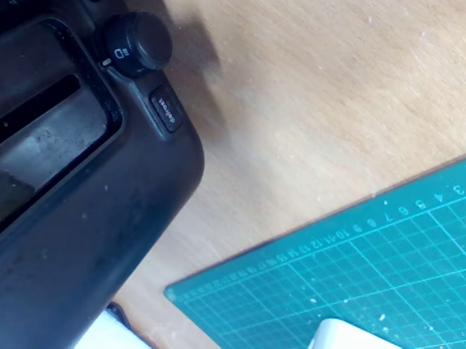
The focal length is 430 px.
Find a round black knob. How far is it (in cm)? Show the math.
Pixel: (137, 34)
Edges: (108, 51), (170, 35)
Apparent size = sqrt((170 - 108)^2 + (51 - 35)^2) = 64 px
Real size ≈ 4.0 cm
Distance = focal length * real size / apparent size = 430 * 4.0 / 64 = 26.9 cm
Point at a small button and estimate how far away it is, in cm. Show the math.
Pixel: (163, 99)
Edges: (156, 89), (179, 126)
Apparent size = sqrt((179 - 156)^2 + (126 - 89)^2) = 44 px
Real size ≈ 3.1 cm
Distance = focal length * real size / apparent size = 430 * 3.1 / 44 = 30.3 cm
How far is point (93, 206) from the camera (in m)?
0.243
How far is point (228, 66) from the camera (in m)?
0.329
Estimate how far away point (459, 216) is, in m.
0.317
